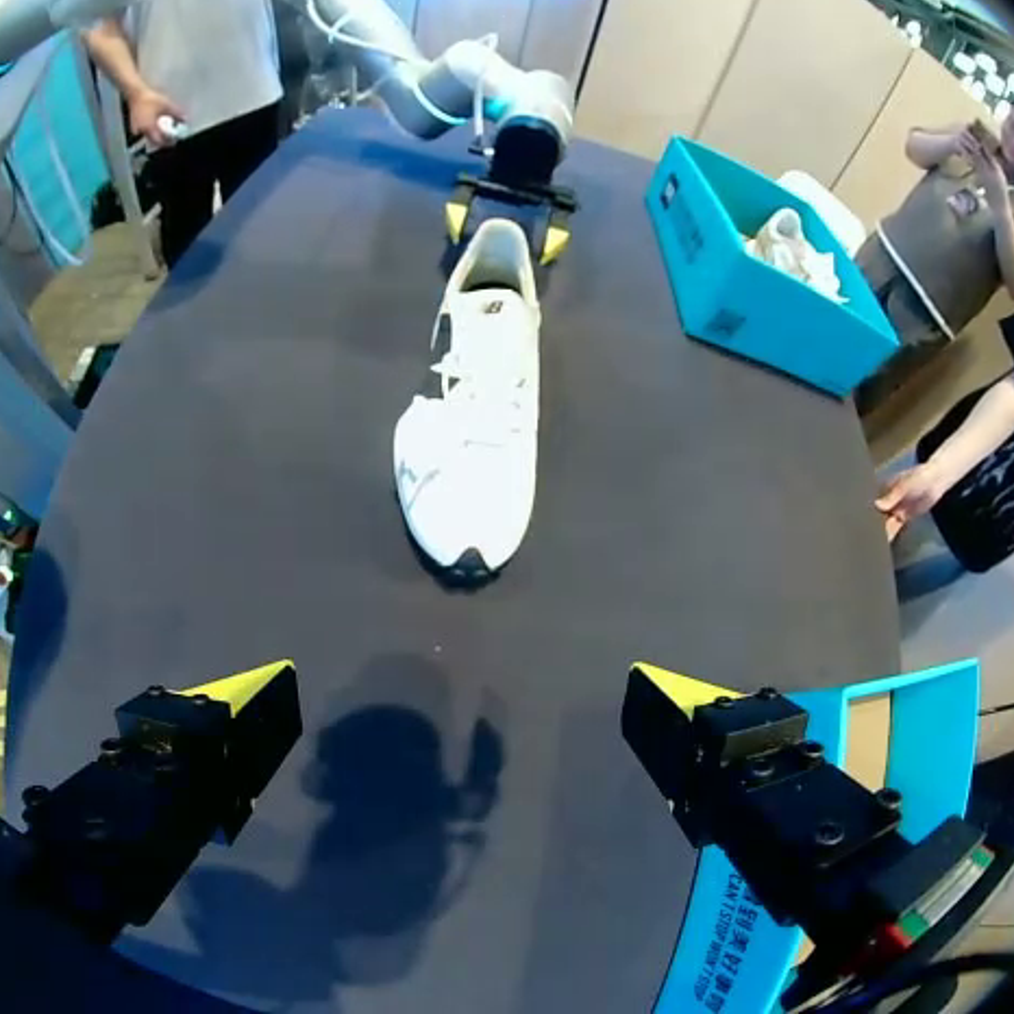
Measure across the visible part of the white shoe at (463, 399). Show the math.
Actual size ≈ 9.0 cm
Endpoints: (415, 398), (537, 401)
Size in pixels = √((537 - 415)² + (401 - 398)²) = 122 px
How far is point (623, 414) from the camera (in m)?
0.419
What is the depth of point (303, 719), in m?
0.287
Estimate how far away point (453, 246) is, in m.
0.488
